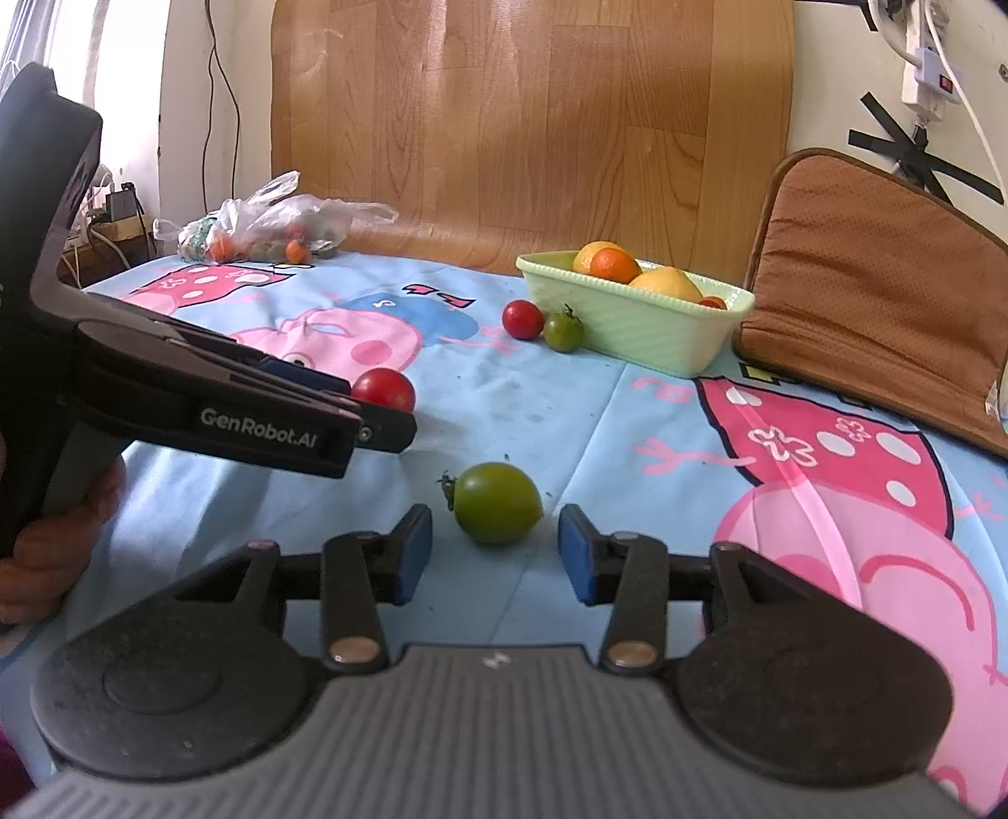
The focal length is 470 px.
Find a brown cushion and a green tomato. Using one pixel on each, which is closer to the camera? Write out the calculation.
Brown cushion: at (882, 278), depth ~ 35.6 cm
Green tomato: at (498, 503), depth ~ 13.9 cm
Depths: 13.9 < 35.6
Closer to the camera: green tomato
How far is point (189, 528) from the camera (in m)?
0.15
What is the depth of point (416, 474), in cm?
19.3
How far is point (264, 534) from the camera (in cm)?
15.3
